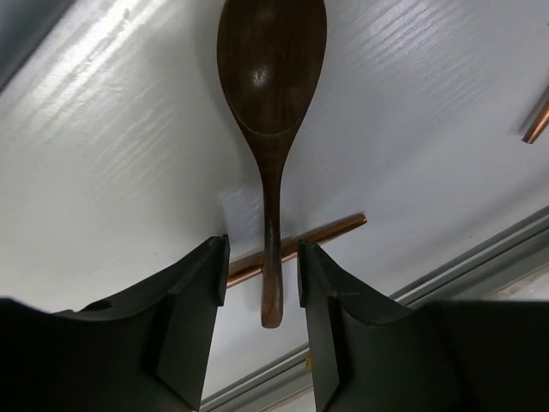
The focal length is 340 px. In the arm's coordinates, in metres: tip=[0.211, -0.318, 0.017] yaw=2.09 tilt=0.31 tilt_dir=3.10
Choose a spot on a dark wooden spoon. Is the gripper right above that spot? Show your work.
Dark wooden spoon: pixel (271, 40)
Spot straight below the gripper: (260, 246)
Offset right in the picture ≈ 0.003 m
Offset up in the picture ≈ 0.084 m
Picture right, in the arm's axes = (cos(yaw), sin(yaw)) = (cos(2.09), sin(2.09)) = (-0.496, 0.868)
Picture up, in the arm's axes = (-sin(yaw), cos(yaw)) = (-0.868, -0.496)
Move = offset right * picture right + offset up * picture up = 0.003 * (-0.496, 0.868) + 0.084 * (-0.868, -0.496) = (-0.074, -0.039) m
Target = tip + move = (0.211, -0.318) + (-0.074, -0.039) = (0.137, -0.357) m
Length of the move = sqrt((-0.074)^2 + (-0.039)^2) = 0.084 m
Lined up (within 0.02 m)? 0.084 >= 0.02, so no
